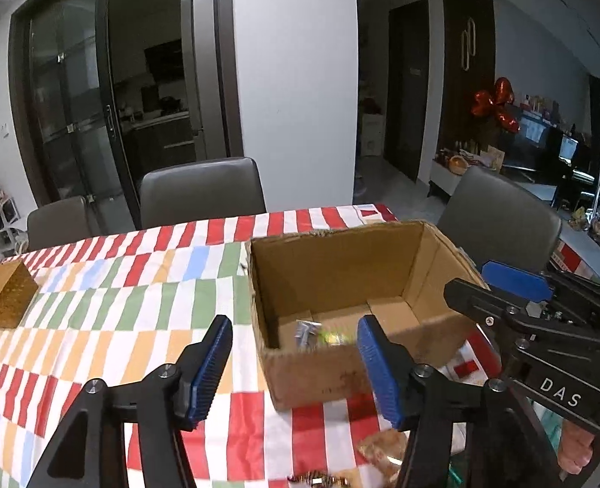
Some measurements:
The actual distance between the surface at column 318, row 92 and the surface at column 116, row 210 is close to 145.8 cm.
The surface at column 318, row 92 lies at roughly 115.2 cm from the camera.
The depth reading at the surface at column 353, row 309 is 38.7 cm.
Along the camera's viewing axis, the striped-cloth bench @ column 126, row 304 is 40.3 cm out.
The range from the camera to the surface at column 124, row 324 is 36.5 cm.
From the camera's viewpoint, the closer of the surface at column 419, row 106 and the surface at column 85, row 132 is the surface at column 85, row 132.
